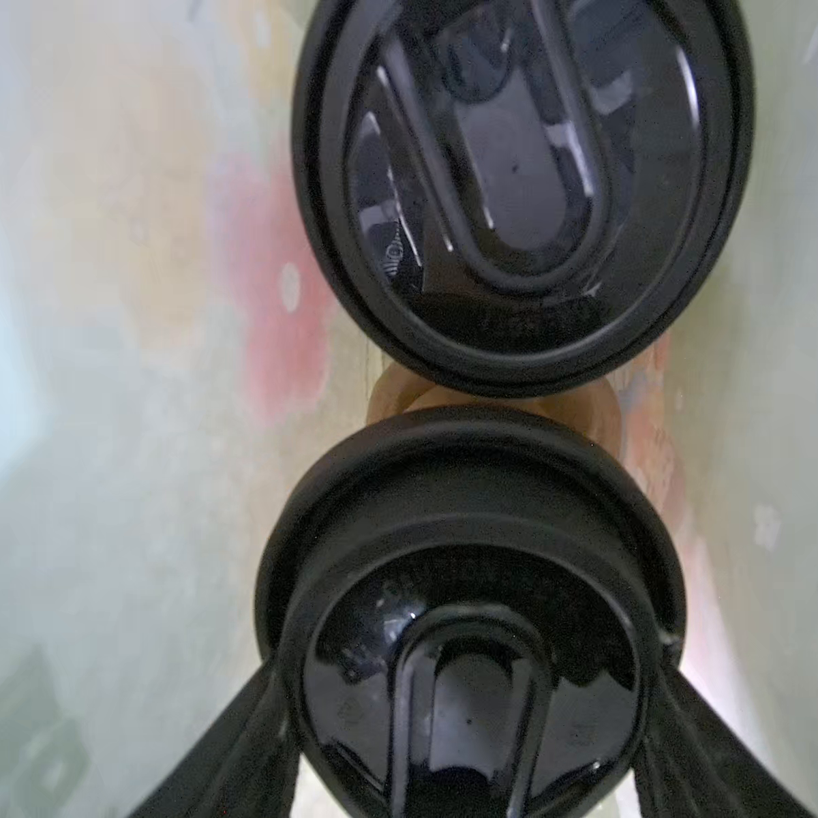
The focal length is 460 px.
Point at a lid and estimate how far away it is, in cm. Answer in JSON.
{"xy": [521, 146], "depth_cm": 6.6}
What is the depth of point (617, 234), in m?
0.075
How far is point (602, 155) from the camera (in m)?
0.068
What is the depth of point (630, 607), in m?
0.069
